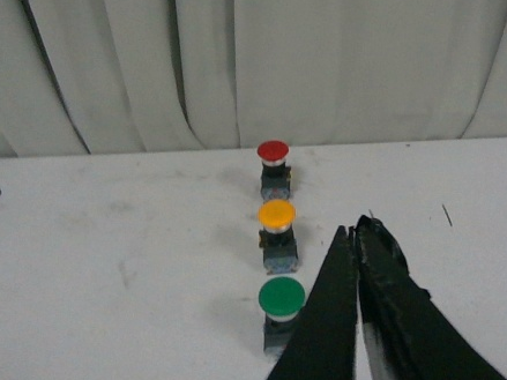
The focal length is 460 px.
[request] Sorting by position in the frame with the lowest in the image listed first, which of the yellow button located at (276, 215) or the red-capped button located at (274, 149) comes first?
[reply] The yellow button
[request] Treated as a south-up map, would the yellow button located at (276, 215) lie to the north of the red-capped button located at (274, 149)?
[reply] Yes
